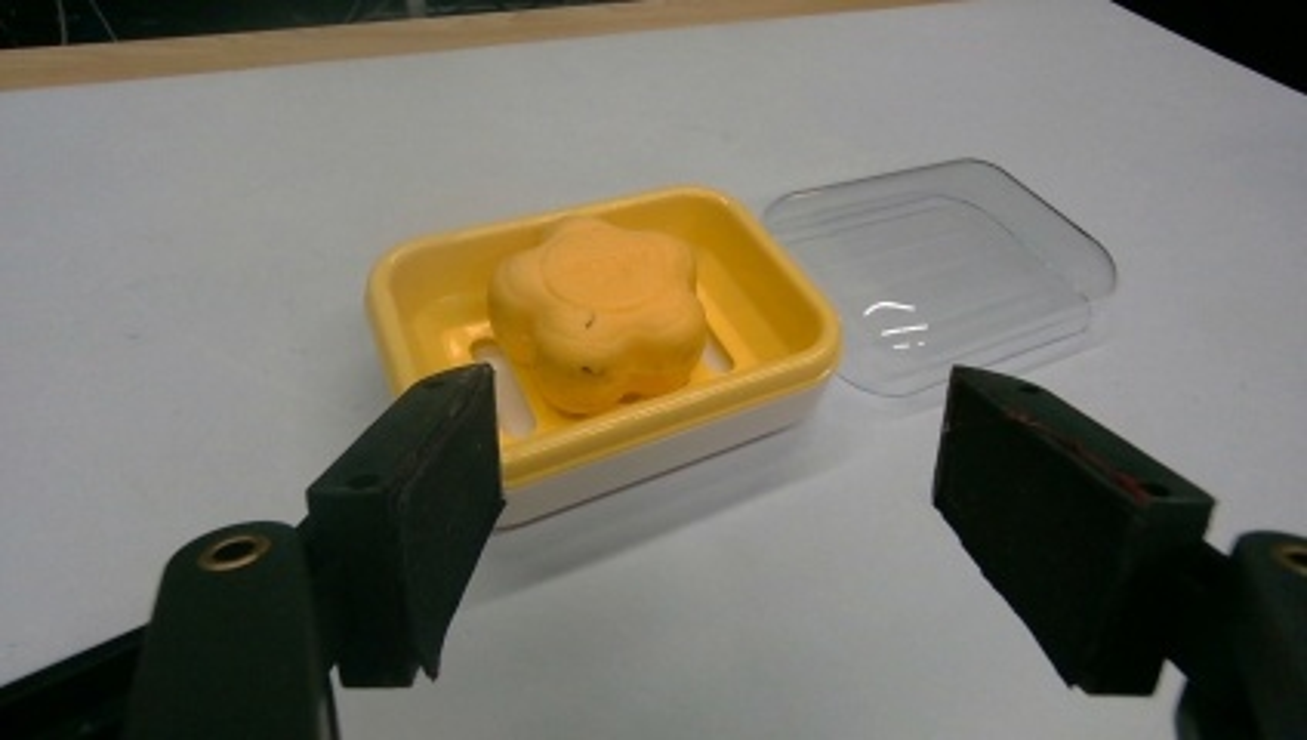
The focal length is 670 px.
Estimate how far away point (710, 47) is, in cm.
40.2
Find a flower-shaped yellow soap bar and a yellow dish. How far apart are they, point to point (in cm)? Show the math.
Flower-shaped yellow soap bar: at (596, 309), depth: about 18.2 cm
Yellow dish: at (574, 454), depth: about 16.7 cm
Gap across the image: about 3.8 cm
Depth gap = 18.2 - 16.7 = 1.5 cm
Total distance = sqrt(gap across the image^2 + depth gap^2) = sqrt(3.8^2 + 1.5^2) = 4.1 cm
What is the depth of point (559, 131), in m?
0.324
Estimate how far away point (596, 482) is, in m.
0.180
